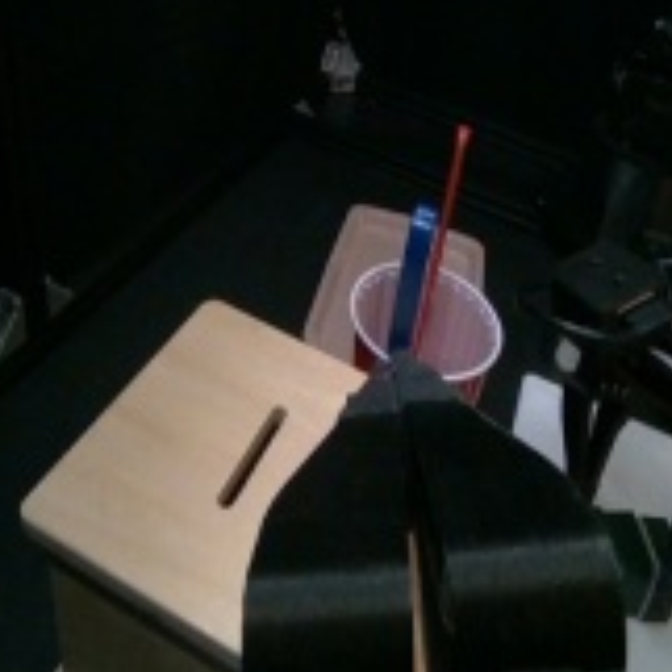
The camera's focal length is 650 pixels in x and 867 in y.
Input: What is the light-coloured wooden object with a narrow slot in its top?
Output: It appears to be a wooden stool or box with a flat top.
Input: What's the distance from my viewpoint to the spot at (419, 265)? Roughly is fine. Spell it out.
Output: three hundred forty millimetres
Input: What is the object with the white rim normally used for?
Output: It is normally used for holding drinks.
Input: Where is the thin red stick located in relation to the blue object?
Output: Next to the blue object
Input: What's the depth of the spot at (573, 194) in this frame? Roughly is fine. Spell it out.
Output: seven hundred twenty-one millimetres
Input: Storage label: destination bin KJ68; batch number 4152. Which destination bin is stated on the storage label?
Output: The destination bin stated on the label is KJ68.
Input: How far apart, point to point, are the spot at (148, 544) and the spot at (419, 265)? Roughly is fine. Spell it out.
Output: one hundred sixty-seven millimetres
